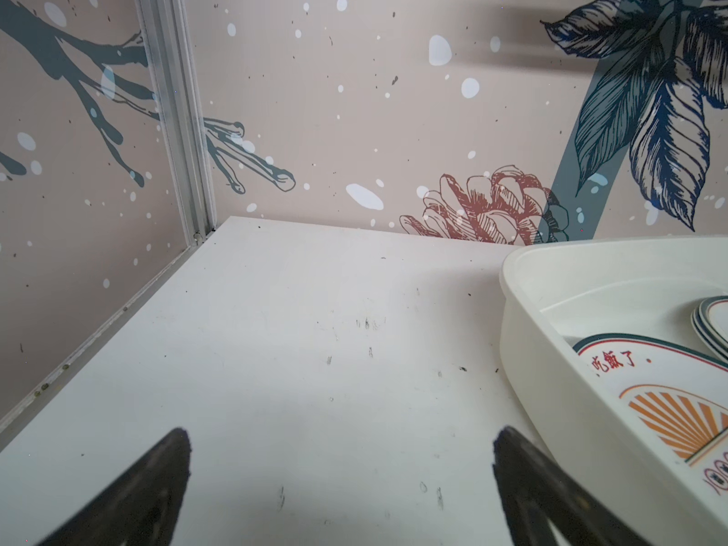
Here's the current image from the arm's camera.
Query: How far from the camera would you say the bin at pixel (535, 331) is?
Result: 20.7 centimetres
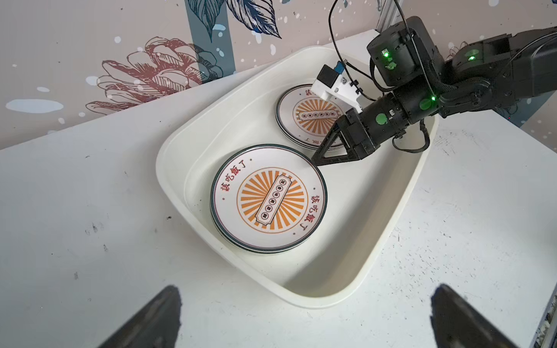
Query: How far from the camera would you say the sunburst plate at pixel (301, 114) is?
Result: 54.0 centimetres
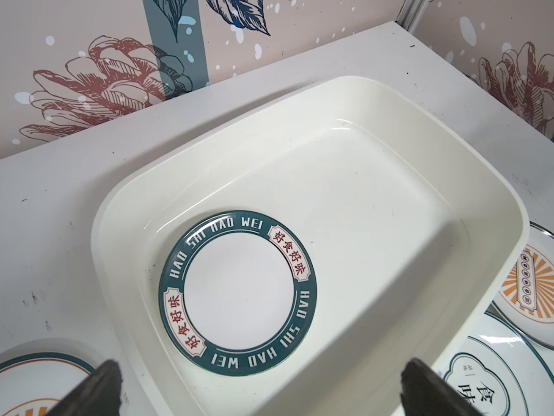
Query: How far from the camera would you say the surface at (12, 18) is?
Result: 31.1 centimetres
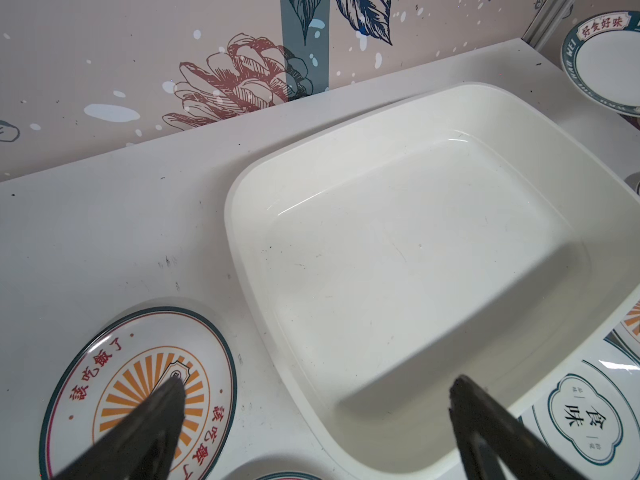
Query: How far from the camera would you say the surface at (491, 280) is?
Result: 36.6 centimetres
